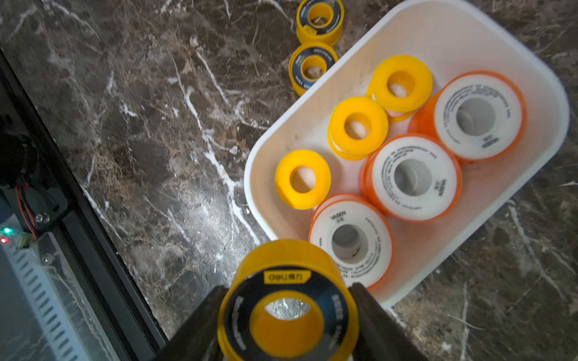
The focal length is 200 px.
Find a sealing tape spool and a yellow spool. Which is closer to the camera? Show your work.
Sealing tape spool: pixel (287, 268), depth ≈ 7.5 cm
Yellow spool: pixel (303, 158), depth ≈ 20.8 cm
Compare the depths: 7.5 < 20.8
Answer: sealing tape spool
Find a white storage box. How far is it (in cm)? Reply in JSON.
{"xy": [442, 32], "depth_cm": 18.8}
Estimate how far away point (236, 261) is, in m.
0.24
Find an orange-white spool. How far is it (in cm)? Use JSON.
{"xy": [474, 115], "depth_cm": 17.9}
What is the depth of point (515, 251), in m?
0.20
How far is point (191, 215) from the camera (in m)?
0.25
